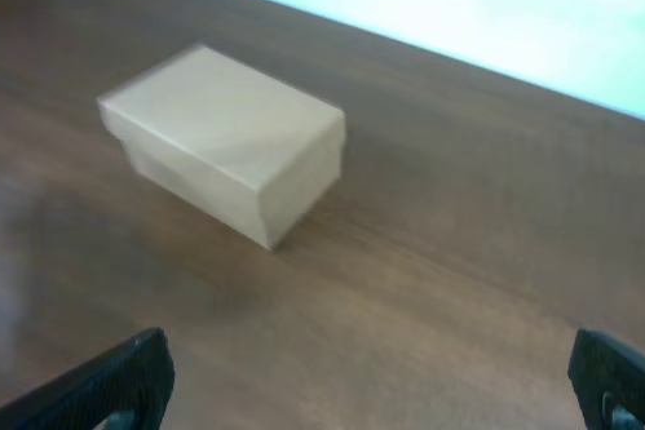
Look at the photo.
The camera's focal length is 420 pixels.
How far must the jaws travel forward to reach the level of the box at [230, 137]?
About 30.6 centimetres
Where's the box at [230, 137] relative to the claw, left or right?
Left
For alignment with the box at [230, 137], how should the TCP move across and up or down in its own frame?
13.7 centimetres to the left; 4.2 centimetres down
